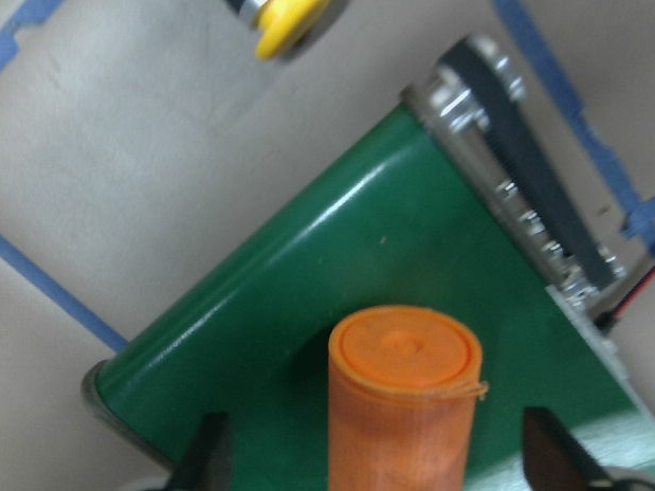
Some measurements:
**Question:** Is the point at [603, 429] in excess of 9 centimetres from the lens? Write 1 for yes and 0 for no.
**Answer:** 1

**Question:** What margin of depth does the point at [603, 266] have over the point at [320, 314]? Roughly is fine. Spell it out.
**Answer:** Three centimetres.

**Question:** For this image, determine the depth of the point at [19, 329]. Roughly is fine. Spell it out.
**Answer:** Twenty-five centimetres.

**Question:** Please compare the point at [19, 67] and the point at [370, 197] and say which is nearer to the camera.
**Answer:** The point at [370, 197].

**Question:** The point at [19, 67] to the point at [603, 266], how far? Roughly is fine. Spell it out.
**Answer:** Twenty-five centimetres.

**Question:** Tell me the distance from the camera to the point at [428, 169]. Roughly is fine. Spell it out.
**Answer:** Fifteen centimetres.

